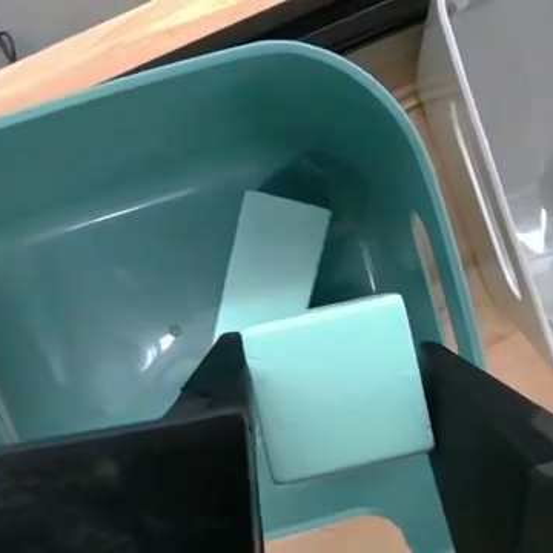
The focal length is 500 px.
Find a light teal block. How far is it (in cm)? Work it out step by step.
Pixel: (329, 355)
Edges: (319, 307), (355, 466)
Apparent span = sqrt((355 - 319)^2 + (466 - 307)^2) = 163 px
Real span ≈ 3.0 cm
Depth = focal length * real span / apparent span = 500 * 3.0 / 163 = 9.2 cm
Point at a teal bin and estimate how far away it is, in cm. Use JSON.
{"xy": [39, 228], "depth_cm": 19.2}
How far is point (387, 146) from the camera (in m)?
0.131
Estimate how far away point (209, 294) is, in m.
0.200
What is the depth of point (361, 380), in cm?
9.1
